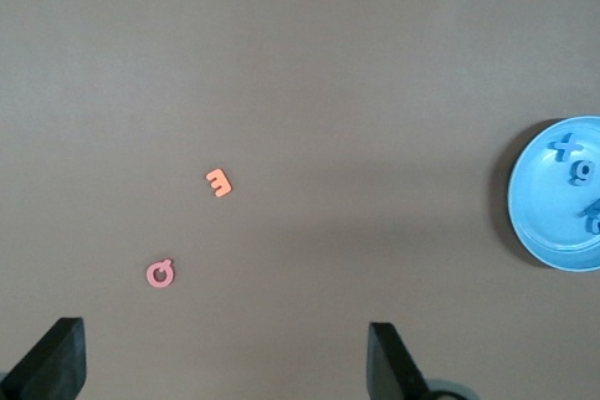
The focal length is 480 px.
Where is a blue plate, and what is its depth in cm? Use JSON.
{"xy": [580, 181], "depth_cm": 62.1}
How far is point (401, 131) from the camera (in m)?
0.61
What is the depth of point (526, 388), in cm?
64.8
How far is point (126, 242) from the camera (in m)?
0.60
